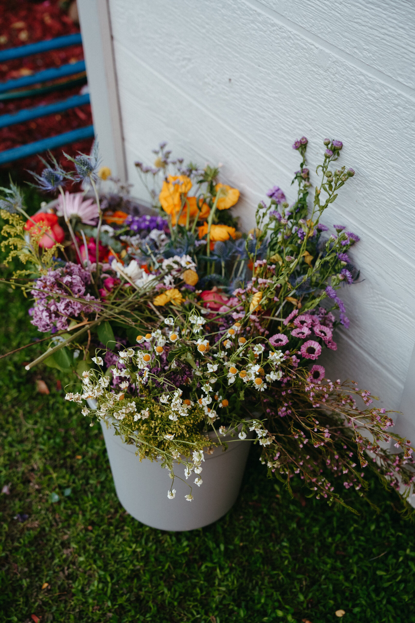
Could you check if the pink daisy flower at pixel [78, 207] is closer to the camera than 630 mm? no
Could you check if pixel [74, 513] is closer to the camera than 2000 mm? yes
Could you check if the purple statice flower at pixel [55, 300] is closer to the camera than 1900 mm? yes
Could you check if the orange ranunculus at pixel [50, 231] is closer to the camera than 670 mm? no
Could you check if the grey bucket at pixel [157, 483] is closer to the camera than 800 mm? no
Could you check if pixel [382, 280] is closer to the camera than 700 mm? no
